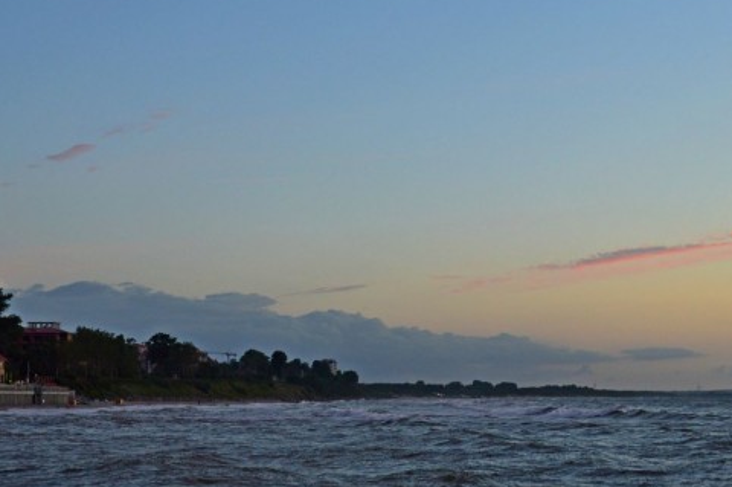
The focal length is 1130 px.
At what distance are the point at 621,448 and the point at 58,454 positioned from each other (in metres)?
17.1

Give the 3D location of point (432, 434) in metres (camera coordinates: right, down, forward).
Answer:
(2.54, 7.33, 43.32)

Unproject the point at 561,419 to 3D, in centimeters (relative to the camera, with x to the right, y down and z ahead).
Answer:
(1144, 1029, 6653)

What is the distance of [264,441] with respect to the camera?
40904 millimetres

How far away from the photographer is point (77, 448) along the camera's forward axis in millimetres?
36308

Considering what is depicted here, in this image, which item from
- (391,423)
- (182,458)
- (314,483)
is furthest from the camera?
(391,423)

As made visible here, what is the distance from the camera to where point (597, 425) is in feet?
181

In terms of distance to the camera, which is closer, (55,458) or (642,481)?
(642,481)

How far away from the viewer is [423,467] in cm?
2612

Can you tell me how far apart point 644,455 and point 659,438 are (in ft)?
33.6

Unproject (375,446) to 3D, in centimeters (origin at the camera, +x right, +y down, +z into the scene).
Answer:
(31, 641, 3551)

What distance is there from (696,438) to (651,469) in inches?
593

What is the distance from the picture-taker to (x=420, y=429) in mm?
48515

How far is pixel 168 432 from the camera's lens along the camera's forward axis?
51.8 meters

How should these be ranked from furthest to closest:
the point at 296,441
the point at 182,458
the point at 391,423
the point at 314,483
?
the point at 391,423 > the point at 296,441 > the point at 182,458 > the point at 314,483

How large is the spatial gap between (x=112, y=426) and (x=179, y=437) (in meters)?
18.4

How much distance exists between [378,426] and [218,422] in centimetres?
2040

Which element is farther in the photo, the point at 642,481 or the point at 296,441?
the point at 296,441

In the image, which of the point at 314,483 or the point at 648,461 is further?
the point at 648,461

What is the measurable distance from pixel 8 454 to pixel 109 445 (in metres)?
6.70

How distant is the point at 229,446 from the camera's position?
121 feet

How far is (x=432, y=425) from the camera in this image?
52492mm

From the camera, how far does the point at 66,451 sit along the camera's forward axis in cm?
3402
